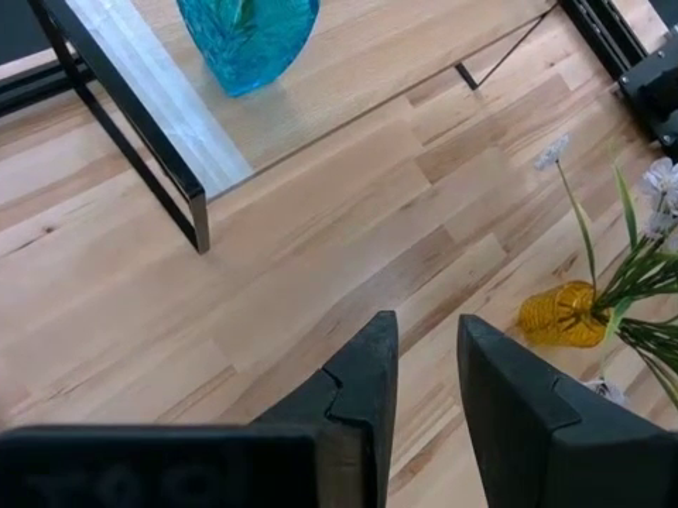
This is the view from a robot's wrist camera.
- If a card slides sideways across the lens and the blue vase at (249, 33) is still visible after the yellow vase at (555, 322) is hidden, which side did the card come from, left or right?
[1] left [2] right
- 2
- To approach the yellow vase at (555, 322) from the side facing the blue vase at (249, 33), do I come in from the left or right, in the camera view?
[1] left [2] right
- 1
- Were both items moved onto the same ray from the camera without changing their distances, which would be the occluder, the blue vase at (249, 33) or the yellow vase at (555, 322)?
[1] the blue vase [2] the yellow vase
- 1
